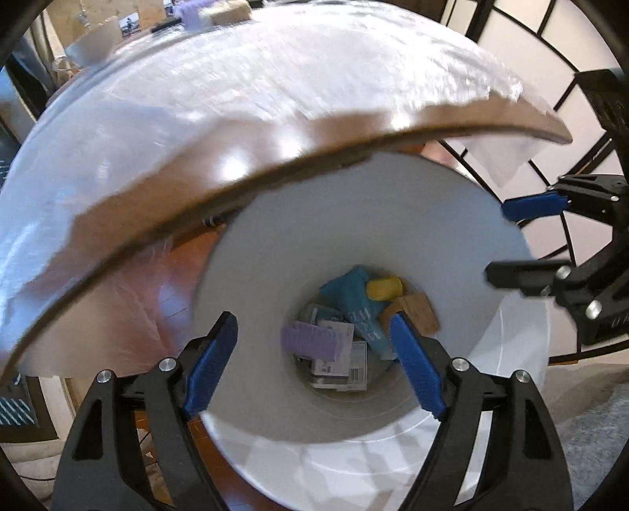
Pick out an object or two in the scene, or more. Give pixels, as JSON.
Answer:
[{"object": "white plastic cover", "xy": [236, 79]}, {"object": "white round bin", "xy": [256, 252]}, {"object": "teal wrapper", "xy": [354, 299]}, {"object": "small brown box", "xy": [415, 313]}]

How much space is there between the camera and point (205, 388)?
0.07 metres

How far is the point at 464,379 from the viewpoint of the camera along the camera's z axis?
56 millimetres

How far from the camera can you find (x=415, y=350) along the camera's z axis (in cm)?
7.8

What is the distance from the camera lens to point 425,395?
62mm

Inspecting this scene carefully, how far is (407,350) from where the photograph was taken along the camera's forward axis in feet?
0.27

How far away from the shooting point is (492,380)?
5.7 centimetres

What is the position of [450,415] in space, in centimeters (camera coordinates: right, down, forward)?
(3.6, 4.2, 4.5)

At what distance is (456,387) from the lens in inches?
2.19

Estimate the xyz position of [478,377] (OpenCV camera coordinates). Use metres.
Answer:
(0.053, 0.039, 0.056)

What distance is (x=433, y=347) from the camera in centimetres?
7.6
